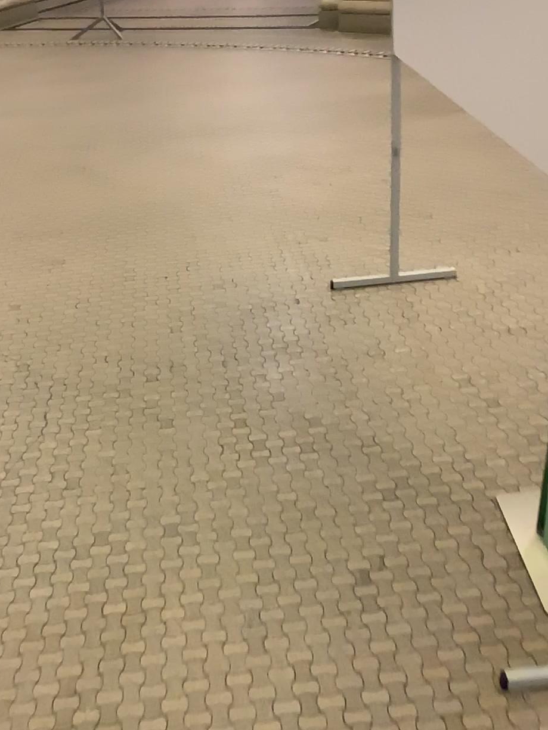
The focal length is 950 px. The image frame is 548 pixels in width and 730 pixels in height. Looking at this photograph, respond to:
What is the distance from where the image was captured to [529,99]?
71.9 inches

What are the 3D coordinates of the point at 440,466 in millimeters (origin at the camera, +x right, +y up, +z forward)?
(397, -242, 2269)

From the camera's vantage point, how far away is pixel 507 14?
1894mm

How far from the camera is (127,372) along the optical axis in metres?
2.81

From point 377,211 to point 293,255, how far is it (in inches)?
24.0

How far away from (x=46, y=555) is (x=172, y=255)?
1.77 meters

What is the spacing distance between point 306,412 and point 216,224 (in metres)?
1.57

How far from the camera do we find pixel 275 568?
6.47 ft

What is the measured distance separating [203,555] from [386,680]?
1.69 feet

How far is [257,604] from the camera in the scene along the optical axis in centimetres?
188

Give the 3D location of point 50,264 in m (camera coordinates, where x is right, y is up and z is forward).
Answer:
(-0.85, 0.38, 3.62)

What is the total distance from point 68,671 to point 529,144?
52.3 inches

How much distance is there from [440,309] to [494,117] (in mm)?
1109

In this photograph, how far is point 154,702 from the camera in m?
1.66

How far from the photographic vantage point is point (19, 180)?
4.62 meters

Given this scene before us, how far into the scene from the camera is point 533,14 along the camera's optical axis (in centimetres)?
176

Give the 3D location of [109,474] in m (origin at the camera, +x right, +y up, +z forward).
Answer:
(-0.41, -0.27, 2.33)

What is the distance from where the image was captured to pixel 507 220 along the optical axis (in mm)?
3723
